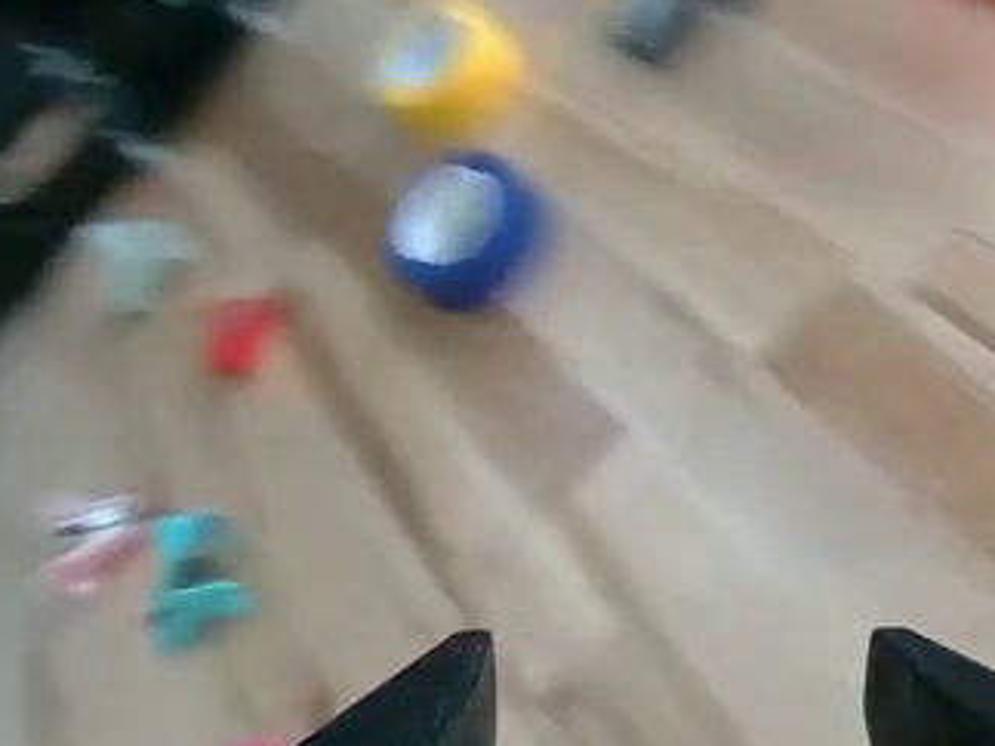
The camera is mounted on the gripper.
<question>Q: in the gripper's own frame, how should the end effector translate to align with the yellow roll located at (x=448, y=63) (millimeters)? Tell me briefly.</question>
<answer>75 millimetres left and 81 millimetres up.</answer>
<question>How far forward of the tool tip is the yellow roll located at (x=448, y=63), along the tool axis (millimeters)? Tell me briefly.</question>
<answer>378 millimetres from the fingertips.</answer>
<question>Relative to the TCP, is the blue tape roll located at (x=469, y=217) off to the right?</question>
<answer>no</answer>
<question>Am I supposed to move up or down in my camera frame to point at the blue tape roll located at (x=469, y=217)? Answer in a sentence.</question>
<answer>Shift up, then it points at the blue tape roll located at (x=469, y=217).</answer>
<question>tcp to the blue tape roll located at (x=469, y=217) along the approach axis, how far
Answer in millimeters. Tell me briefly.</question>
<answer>Estimated 303 millimetres.</answer>
